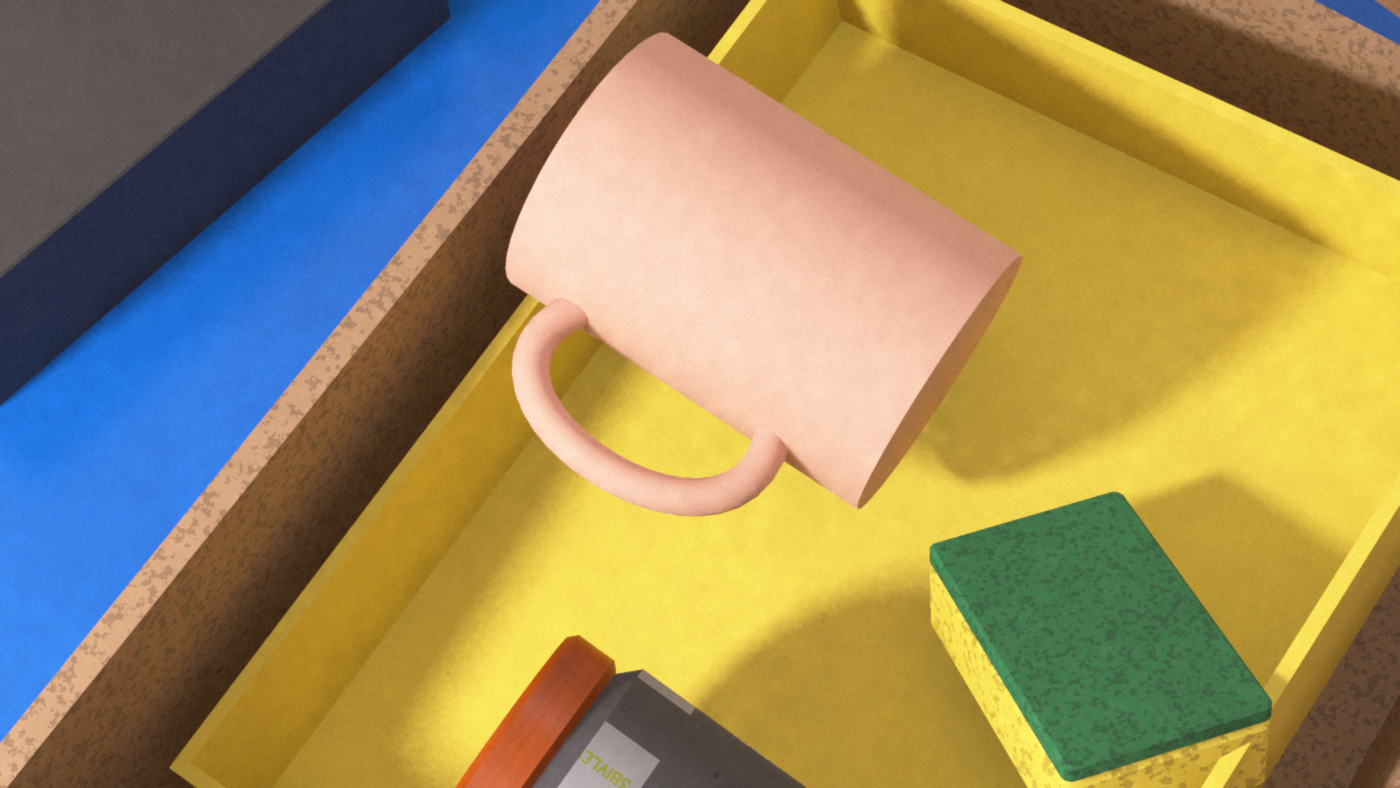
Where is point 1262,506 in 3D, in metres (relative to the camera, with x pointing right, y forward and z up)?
(0.153, 0.676, -0.031)

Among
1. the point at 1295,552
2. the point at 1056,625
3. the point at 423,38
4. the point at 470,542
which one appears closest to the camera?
the point at 1056,625

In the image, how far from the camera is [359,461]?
2.304 feet

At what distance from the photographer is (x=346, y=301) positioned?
0.796m

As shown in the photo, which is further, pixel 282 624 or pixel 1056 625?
pixel 282 624

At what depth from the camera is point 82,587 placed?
0.752 meters

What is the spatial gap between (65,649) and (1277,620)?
35.5 centimetres

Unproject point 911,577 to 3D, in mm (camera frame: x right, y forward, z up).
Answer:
(59, 688, -51)

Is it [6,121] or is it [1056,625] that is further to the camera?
[6,121]

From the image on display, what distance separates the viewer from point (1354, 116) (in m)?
0.725

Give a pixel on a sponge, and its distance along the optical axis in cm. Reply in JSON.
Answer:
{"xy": [1094, 652], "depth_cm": 61.3}

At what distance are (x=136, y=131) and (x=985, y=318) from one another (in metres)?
0.268

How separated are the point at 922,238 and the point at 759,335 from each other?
49 mm

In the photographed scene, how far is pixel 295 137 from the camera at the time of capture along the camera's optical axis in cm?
81.2

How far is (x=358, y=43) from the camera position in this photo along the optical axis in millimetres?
804

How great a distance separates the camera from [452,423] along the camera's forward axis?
69.0 cm

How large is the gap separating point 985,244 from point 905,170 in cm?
10.9

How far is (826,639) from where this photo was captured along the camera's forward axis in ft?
2.249
